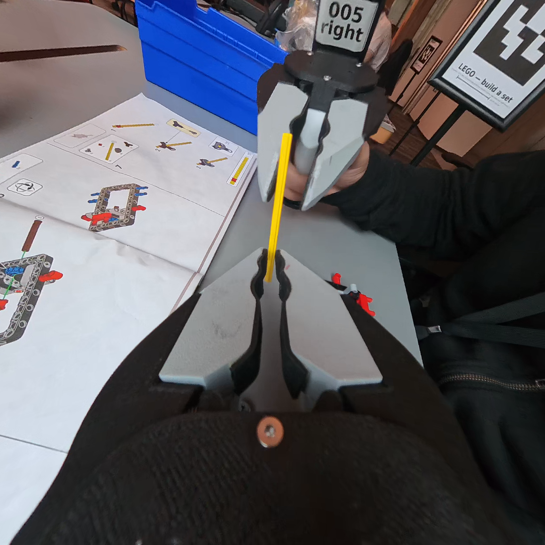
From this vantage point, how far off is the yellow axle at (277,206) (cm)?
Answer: about 12.5cm
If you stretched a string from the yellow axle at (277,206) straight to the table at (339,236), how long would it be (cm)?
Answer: about 22.5cm
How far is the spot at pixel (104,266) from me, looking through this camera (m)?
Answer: about 0.169m
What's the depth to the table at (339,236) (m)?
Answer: about 0.329m
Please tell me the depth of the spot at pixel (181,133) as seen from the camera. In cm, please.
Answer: about 32.5cm
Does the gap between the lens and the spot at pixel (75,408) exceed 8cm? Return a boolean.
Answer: true
